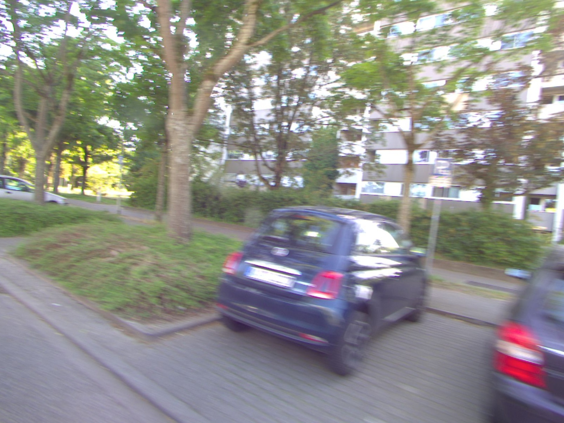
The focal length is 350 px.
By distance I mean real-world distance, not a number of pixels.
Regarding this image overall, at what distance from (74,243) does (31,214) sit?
491 centimetres

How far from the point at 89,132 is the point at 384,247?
22.5 meters

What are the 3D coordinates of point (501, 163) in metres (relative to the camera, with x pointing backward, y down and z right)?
(-11.55, -1.57, 7.42)

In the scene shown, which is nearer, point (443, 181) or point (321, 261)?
point (321, 261)

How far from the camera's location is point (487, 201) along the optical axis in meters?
11.6

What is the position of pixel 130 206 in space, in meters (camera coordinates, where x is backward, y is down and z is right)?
(-23.50, -0.29, -10.03)

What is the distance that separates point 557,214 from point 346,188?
21843mm

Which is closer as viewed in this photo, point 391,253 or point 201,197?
point 391,253

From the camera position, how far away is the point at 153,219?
1795cm

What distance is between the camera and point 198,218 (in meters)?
18.6

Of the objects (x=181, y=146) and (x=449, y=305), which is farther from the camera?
(x=181, y=146)

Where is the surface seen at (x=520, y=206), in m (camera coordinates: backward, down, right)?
(-25.72, -0.36, 18.03)

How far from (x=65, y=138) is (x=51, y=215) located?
1726cm

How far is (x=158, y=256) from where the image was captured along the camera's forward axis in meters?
5.32

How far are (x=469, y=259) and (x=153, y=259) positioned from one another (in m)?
9.71

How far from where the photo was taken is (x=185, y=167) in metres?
6.64

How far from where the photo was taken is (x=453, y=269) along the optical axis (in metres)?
10.5

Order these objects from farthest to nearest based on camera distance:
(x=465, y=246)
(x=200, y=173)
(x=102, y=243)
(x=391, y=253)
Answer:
(x=200, y=173) → (x=465, y=246) → (x=102, y=243) → (x=391, y=253)

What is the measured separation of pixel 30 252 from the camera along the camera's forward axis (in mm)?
6612

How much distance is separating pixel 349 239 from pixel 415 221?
9.95m

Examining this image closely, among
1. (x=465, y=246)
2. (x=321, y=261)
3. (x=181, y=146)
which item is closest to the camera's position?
(x=321, y=261)

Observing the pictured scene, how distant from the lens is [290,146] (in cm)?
1859

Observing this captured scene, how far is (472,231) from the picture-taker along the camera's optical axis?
1092 centimetres
